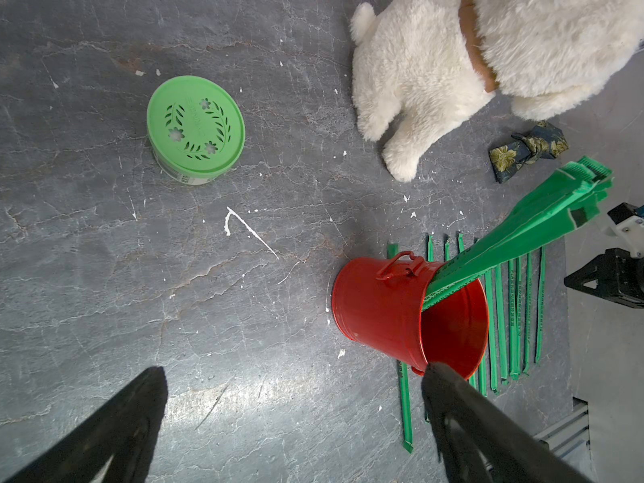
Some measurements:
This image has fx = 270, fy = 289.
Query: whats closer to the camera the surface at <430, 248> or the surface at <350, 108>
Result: The surface at <350, 108>
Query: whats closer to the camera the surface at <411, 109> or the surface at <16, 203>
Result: The surface at <16, 203>
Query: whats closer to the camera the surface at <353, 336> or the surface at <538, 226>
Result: The surface at <538, 226>
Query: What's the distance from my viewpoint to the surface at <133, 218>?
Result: 20.1 cm
